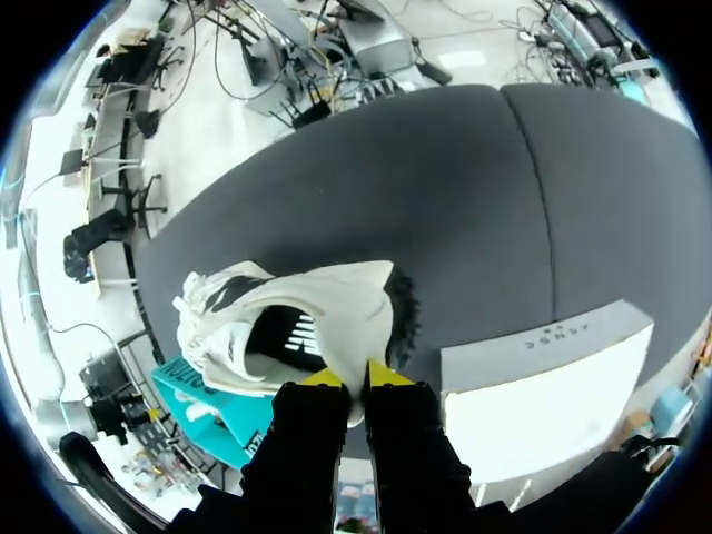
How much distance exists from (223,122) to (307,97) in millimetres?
798

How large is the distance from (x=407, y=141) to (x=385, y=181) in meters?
0.07

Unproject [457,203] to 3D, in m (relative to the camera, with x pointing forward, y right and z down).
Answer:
(0.283, 0.134, -0.093)

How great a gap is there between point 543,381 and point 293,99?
4.200 ft

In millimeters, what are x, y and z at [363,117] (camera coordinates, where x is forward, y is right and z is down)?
(290, 9, -228)

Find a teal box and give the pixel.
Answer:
[213,412]

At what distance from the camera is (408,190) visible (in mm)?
299

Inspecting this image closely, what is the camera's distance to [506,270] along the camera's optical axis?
28.1 centimetres

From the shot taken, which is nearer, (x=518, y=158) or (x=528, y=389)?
(x=528, y=389)

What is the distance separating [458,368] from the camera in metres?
0.27

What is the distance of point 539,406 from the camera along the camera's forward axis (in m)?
0.20

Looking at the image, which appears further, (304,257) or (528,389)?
(304,257)

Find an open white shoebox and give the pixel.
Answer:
[545,384]

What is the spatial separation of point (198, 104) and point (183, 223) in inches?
70.49

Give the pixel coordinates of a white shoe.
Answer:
[290, 313]

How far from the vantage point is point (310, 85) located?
0.85m

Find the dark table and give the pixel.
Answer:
(445, 199)

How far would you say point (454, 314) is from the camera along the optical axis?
317mm

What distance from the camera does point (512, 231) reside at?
26.7cm

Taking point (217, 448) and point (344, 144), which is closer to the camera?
point (344, 144)

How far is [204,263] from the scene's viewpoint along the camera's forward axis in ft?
1.47
